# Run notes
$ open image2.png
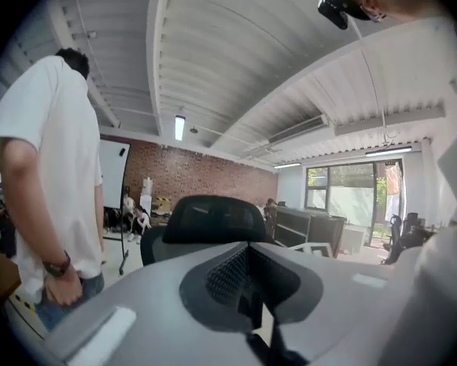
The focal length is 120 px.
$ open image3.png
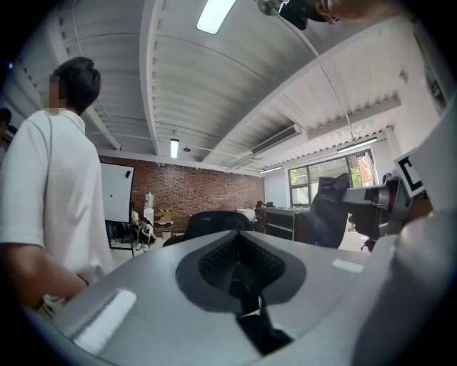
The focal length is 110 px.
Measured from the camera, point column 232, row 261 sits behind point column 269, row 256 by 26 millimeters.
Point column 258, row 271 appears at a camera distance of 75 millimeters.
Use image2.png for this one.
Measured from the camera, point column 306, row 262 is 58 millimeters away.
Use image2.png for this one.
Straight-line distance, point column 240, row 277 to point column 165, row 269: 64 millimeters.
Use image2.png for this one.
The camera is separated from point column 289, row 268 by 58 millimeters.
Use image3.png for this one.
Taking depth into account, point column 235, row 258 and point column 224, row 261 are 18 millimeters apart.
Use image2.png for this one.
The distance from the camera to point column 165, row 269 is 61 millimeters.
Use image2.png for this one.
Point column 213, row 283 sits 62 millimeters from the camera.
